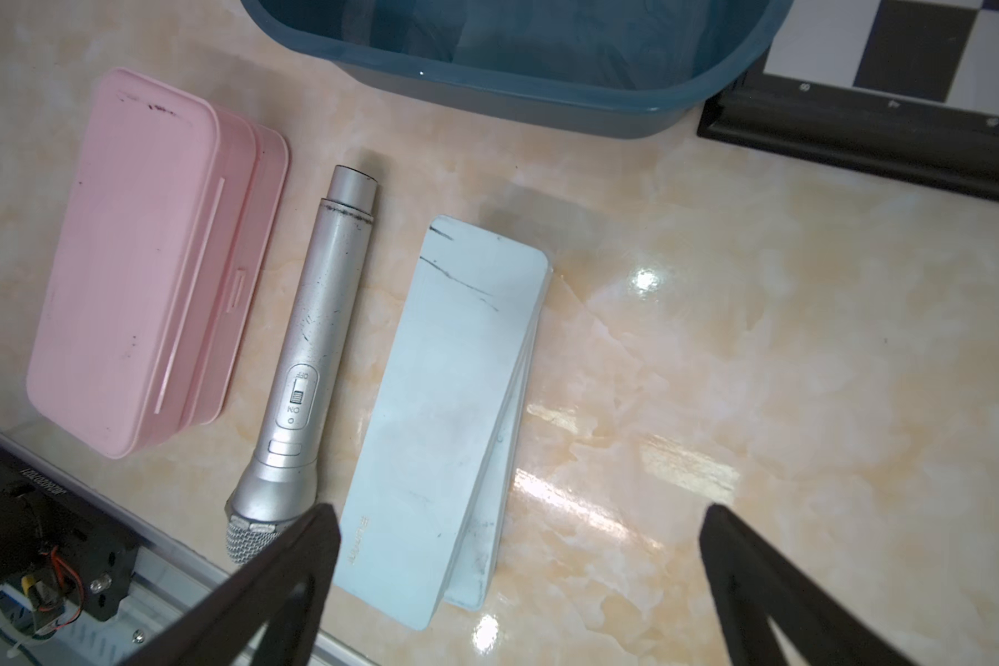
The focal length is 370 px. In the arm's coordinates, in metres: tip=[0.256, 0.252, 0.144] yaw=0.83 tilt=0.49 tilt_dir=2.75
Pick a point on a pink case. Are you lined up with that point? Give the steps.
Pink case: pixel (175, 190)
Spot straight below the gripper: (562, 408)
Offset right in the picture ≈ -0.207 m
Offset up in the picture ≈ 0.115 m
Picture right, in the arm's axes = (cos(yaw), sin(yaw)) = (cos(0.83), sin(0.83)) = (0.675, 0.738)
Picture up, in the arm's axes = (-sin(yaw), cos(yaw)) = (-0.738, 0.675)
Move = offset right × picture right + offset up × picture up = -0.207 × (0.675, 0.738) + 0.115 × (-0.738, 0.675) = (-0.225, -0.075) m
Target = tip + move = (0.256, 0.252) + (-0.225, -0.075) = (0.031, 0.177) m
Length of the move = √((-0.225)² + (-0.075)²) = 0.237 m
Lined up (within 0.02 m)? 0.237 ≥ 0.02, so no
